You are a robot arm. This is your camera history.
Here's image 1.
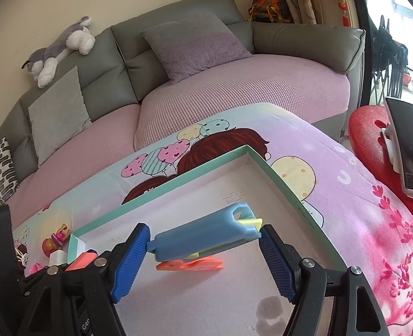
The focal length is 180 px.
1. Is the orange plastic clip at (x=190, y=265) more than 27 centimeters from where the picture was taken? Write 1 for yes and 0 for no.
0
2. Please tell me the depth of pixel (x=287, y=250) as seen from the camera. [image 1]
~7.9 centimeters.
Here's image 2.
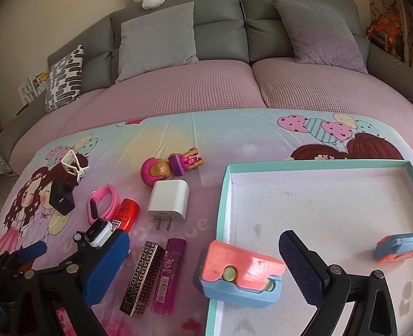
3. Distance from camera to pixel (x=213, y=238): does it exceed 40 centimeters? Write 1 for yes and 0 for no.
0
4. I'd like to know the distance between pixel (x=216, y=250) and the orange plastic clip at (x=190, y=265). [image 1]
~4.0 centimeters.
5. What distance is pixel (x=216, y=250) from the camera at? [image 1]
~9.9 centimeters.
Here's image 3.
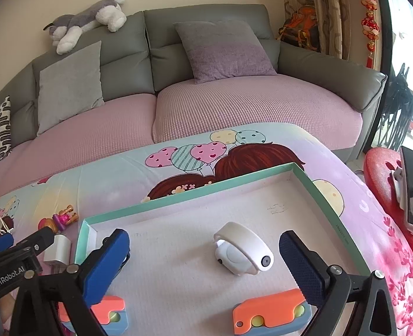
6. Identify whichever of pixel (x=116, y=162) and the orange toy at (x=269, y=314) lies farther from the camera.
Pixel (x=116, y=162).
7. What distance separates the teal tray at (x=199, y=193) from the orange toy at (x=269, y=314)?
~15.2 centimeters.
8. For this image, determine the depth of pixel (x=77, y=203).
~24.9 centimeters.
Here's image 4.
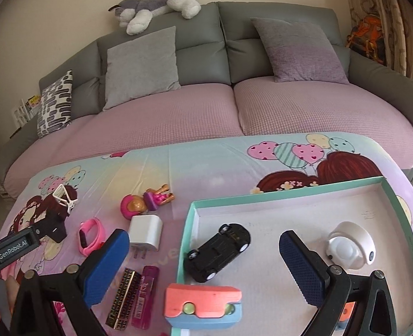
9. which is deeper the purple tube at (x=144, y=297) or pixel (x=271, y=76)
Pixel (x=271, y=76).
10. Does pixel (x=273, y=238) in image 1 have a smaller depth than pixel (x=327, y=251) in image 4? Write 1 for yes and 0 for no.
1
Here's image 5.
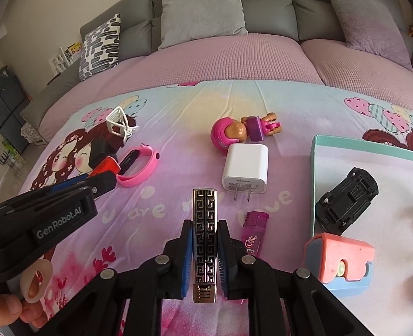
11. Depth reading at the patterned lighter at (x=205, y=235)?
~10.9 centimeters.
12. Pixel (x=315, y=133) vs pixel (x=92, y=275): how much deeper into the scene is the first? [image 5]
~4.7 centimeters.
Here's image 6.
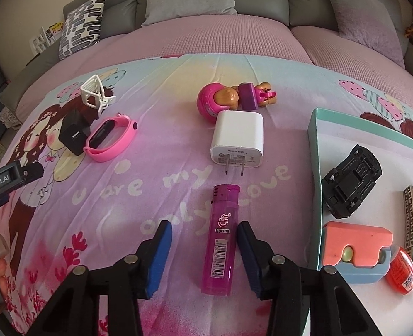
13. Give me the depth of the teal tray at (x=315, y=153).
~12.4 centimeters.
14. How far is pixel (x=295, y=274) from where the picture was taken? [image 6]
~6.2 centimeters.
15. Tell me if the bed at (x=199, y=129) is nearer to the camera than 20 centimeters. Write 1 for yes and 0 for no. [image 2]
0
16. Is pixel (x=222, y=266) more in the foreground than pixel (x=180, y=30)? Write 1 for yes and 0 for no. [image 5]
1
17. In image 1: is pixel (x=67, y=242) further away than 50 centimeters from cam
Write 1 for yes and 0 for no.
0
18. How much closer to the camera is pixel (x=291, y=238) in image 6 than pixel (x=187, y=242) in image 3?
7.5 centimeters.
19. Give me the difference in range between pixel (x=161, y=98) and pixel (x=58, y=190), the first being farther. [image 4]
~41.2 centimeters.
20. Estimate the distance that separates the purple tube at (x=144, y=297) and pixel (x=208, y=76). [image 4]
~89.9 centimeters.
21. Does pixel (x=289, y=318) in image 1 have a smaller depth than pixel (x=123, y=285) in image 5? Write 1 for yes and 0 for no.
0
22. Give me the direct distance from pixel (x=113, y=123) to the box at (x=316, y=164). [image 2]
~48.0 centimeters.
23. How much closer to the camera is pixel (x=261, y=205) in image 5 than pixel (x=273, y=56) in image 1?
48.6 centimeters.
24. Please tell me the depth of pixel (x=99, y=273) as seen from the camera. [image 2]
~6.4 centimeters.
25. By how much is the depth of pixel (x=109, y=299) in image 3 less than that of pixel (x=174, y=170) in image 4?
19.5 centimeters.
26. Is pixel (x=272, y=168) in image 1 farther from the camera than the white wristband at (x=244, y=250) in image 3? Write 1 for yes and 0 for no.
1
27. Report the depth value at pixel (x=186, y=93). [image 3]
~60.7 centimeters.
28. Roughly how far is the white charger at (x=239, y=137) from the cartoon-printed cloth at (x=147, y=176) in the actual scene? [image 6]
~8.8 centimeters.
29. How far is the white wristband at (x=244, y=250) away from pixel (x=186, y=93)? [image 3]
~59.0 centimeters.
